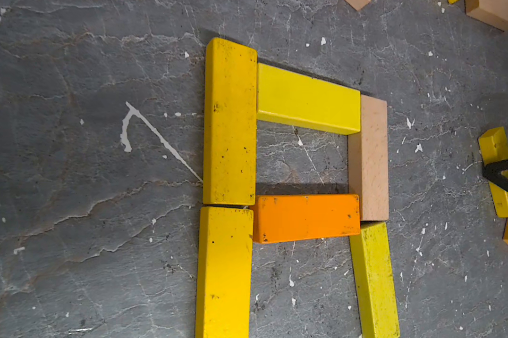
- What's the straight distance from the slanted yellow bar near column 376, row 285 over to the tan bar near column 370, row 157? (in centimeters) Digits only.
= 9.1
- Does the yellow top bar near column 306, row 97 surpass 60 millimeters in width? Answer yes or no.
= No.
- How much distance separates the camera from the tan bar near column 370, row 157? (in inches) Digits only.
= 9.4
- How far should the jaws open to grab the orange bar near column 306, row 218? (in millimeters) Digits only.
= 28
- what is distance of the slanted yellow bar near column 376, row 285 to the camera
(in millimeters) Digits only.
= 240
